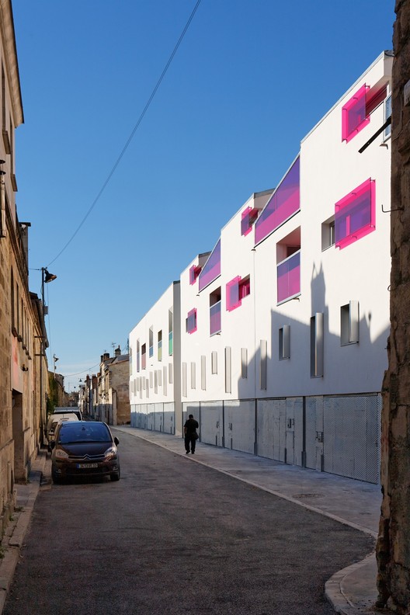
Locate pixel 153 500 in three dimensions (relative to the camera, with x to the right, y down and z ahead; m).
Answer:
(-1.06, 3.94, 14.95)

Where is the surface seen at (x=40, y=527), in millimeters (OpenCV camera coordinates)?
(-2671, 3581, 11898)

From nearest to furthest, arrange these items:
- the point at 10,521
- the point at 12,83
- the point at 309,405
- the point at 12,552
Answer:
the point at 12,552 < the point at 10,521 < the point at 12,83 < the point at 309,405

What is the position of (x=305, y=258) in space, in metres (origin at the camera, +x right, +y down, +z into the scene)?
(3.05, -1.50, 22.19)

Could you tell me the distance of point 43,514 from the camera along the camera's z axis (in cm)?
1341

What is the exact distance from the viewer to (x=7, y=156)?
13.3 metres

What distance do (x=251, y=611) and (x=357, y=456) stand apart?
1167cm

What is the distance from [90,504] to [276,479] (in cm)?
592

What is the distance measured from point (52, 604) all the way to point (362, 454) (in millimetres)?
11795

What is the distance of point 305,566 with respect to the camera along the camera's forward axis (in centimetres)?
876

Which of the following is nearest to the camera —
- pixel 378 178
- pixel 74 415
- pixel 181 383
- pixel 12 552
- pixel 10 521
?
pixel 12 552

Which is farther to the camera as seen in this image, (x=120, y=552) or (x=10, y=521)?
(x=10, y=521)

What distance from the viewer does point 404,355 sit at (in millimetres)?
6312

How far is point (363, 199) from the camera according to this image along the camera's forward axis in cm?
1816

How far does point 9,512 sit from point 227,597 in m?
5.85

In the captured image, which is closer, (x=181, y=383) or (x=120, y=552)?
(x=120, y=552)

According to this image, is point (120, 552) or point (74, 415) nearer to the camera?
point (120, 552)

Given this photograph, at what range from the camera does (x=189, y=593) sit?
7516 millimetres

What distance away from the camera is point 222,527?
11594 millimetres

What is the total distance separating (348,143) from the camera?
19.0 meters

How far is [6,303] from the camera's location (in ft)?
41.9

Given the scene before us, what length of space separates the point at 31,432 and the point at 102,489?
8.16 m

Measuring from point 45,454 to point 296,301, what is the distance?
1313 centimetres
